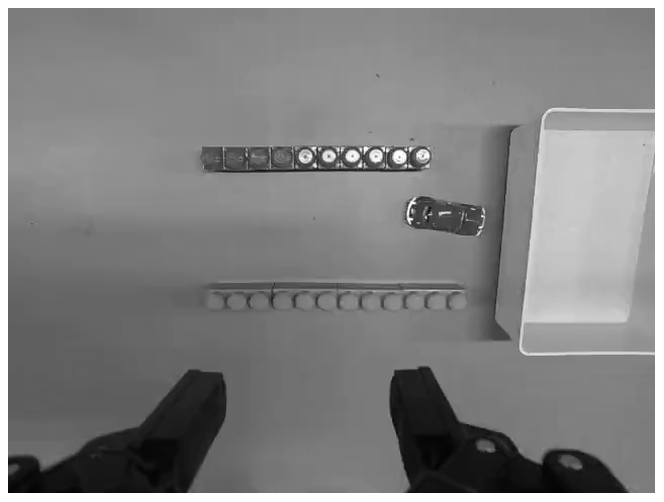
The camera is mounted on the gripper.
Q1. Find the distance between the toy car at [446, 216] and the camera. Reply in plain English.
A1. From where the picture was taken, the toy car at [446, 216] is about 563 millimetres away.

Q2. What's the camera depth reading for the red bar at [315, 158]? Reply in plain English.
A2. The estimated depth of the red bar at [315, 158] from the camera is 528 millimetres.

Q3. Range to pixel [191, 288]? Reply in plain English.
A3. Pixel [191, 288] has a depth from the camera of 597 millimetres.

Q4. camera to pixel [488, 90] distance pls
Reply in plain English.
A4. Relative to the camera, pixel [488, 90] sits at a depth of 561 millimetres.

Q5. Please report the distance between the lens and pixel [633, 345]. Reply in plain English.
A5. Measured from the camera, pixel [633, 345] is 556 millimetres away.

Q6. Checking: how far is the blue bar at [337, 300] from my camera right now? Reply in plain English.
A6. Relative to the camera, the blue bar at [337, 300] sits at a depth of 572 millimetres.

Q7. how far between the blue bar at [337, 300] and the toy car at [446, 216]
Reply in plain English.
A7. Straight-line distance, the blue bar at [337, 300] to the toy car at [446, 216]: 199 millimetres.

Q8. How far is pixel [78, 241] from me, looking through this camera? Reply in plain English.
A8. From where the picture was taken, pixel [78, 241] is about 579 millimetres away.

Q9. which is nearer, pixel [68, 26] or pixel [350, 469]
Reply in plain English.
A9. When pixel [68, 26] and pixel [350, 469] are compared by distance to the camera, the closer is pixel [68, 26].

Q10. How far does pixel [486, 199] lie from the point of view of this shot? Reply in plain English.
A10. From where the picture was taken, pixel [486, 199] is about 588 millimetres away.

